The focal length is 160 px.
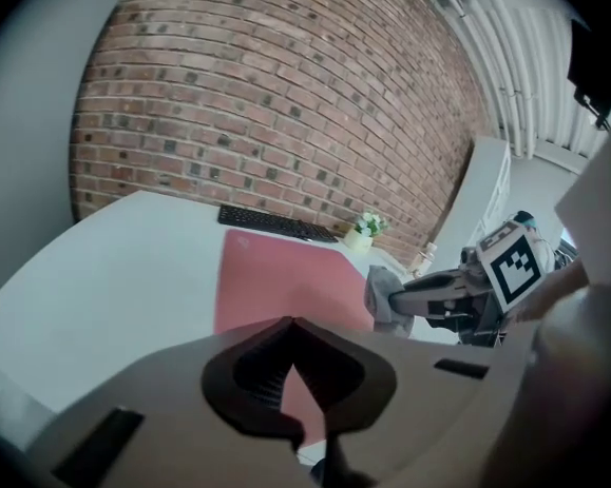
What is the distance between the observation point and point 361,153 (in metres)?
0.616

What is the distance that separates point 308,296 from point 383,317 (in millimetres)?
143

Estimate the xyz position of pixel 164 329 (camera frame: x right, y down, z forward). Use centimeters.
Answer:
(-16.1, 10.1, 13.0)

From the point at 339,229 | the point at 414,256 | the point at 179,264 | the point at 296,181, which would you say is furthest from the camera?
the point at 414,256

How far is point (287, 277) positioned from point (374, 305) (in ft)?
0.588

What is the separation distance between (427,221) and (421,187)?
35.4 centimetres

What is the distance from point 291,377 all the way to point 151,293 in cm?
21.2

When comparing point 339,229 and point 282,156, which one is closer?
point 282,156

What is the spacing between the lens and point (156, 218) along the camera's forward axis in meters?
0.294

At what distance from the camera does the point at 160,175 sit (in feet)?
1.266

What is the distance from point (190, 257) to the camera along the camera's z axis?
0.249 meters

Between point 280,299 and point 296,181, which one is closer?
point 280,299

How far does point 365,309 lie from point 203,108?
2.370 feet

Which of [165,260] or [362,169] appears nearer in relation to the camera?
[165,260]

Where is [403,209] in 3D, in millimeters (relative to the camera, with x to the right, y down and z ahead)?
(605, -211, 892)

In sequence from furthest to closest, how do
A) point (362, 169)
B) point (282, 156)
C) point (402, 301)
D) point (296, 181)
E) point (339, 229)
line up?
point (339, 229) > point (362, 169) > point (296, 181) > point (282, 156) > point (402, 301)

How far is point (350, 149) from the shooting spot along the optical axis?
0.591 metres

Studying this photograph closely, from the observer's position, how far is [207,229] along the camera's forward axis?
1.165ft

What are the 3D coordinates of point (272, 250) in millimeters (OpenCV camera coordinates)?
(-83, 16, 398)

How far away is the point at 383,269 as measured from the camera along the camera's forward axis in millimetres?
216

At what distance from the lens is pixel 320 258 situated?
0.465 meters

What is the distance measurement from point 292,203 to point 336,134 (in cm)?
32.5

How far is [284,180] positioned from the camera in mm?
566
